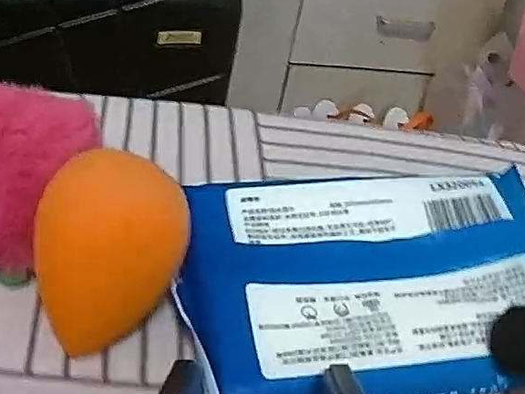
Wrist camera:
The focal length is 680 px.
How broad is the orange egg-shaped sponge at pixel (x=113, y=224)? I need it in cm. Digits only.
3.9
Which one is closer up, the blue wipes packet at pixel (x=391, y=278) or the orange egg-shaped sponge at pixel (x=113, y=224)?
orange egg-shaped sponge
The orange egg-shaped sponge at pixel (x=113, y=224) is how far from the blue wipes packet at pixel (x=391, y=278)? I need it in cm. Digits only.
8.0
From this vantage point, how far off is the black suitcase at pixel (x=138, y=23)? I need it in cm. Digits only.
70.2
